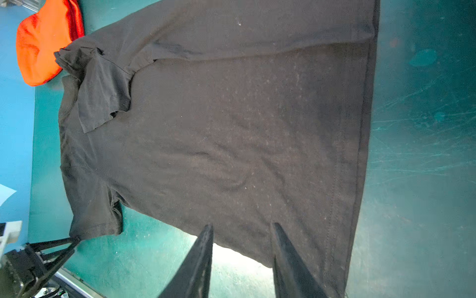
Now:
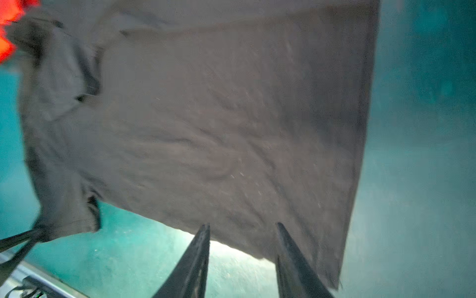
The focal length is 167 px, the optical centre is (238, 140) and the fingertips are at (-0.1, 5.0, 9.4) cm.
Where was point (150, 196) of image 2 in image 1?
[170, 203]
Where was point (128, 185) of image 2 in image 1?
[151, 193]
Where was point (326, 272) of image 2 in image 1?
[333, 283]
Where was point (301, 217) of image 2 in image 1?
[309, 229]
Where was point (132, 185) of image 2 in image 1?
[154, 193]
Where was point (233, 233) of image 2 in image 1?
[245, 241]
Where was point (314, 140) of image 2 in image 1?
[320, 157]
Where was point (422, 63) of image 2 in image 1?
[416, 94]
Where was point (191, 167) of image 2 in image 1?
[208, 178]
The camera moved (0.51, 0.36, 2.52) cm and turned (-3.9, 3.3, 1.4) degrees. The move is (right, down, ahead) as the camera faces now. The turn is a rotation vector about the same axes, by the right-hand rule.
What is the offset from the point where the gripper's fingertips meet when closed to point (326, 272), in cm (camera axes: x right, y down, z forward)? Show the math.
Match in image 1: (333, 283)
Lens distortion: small, but non-square pixels can throw off triangulation
Estimated depth: about 17.1 cm
Right of the camera: about 9.0 cm
Down from the camera: about 12.7 cm
Offset = (right, down, depth) - fingertips = (9.0, 12.7, 17.1) - (-0.1, 5.0, 9.4) = (9.1, 7.7, 7.7) cm
If I closed now, would that point be between the fingertips? no
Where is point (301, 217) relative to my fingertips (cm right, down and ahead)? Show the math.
Match in image 1: (309, 229)
Lens distortion: small
Corrected for the turn = (309, 229) rotated by (3.9, -3.3, -1.4) degrees = (298, 212)
Parallax in y = 212 - 217 = -5 px, too small to triangulate
Estimated depth: about 17.7 cm
Right of the camera: about 6.7 cm
Down from the camera: about 7.7 cm
Offset = (right, down, depth) - fingertips = (6.7, 7.7, 17.7) - (-0.1, 5.0, 9.4) = (6.8, 2.7, 8.3) cm
If I closed now, would that point be between the fingertips? no
